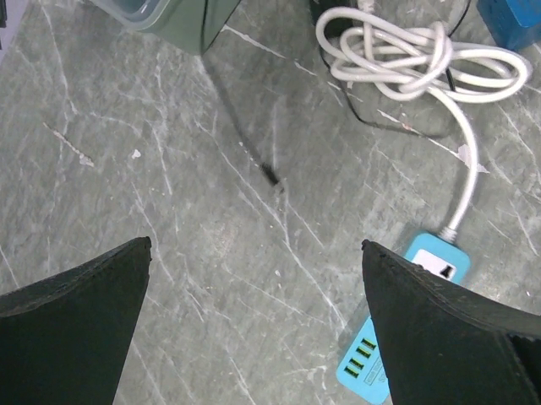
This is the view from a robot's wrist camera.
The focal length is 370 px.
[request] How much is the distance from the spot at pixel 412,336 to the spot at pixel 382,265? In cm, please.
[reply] 2.9 centimetres
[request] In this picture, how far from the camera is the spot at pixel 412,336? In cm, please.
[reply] 9.7 centimetres
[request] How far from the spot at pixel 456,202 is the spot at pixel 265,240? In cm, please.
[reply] 19.0 centimetres
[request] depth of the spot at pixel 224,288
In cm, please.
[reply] 40.2 centimetres
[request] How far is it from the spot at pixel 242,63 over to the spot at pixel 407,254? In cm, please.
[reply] 26.2 centimetres
